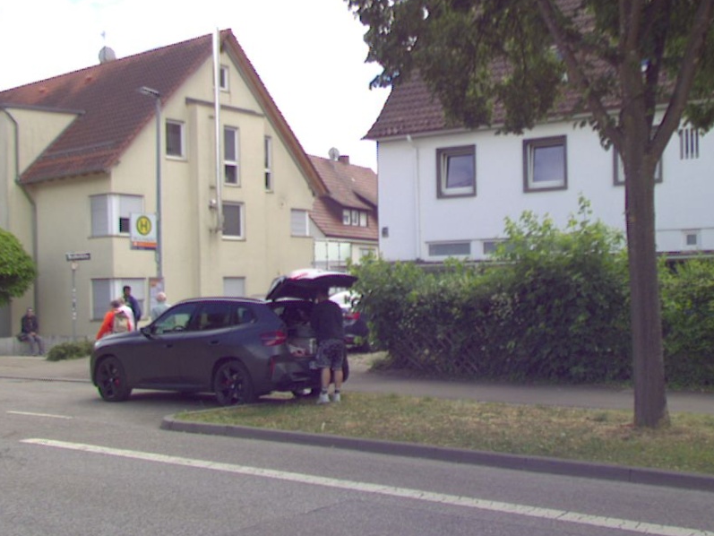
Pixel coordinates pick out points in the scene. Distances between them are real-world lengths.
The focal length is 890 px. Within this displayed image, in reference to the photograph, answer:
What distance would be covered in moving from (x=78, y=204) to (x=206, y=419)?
21.3 m

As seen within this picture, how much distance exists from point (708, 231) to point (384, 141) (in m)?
9.51

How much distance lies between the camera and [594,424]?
10184 mm

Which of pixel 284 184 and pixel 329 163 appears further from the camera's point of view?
pixel 329 163

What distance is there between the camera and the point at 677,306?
13.5 m

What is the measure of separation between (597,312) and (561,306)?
1.84ft

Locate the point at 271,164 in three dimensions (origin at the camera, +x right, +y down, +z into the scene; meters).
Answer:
(-3.41, -4.05, 36.32)

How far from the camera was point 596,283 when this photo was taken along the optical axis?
1407 centimetres

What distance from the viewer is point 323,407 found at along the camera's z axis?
42.0ft

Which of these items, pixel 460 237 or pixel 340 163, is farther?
pixel 340 163

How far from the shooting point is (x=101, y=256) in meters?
30.5

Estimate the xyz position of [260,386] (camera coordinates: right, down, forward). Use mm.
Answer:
(-1374, 1642, 12730)

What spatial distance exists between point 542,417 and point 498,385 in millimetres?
3310

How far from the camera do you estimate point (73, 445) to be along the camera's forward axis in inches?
410

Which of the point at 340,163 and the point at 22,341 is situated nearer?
the point at 22,341

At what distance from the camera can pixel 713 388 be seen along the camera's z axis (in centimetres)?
1295

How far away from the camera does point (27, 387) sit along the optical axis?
19.0 metres

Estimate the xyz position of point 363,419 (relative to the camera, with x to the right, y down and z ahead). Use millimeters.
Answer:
(91, 1872, 11289)

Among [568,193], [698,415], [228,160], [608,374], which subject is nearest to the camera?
[698,415]

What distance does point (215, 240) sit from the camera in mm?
32968

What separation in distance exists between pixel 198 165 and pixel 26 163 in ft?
20.6

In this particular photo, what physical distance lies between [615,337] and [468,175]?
1467 centimetres

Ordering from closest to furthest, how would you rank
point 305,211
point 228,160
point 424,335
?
point 424,335
point 228,160
point 305,211
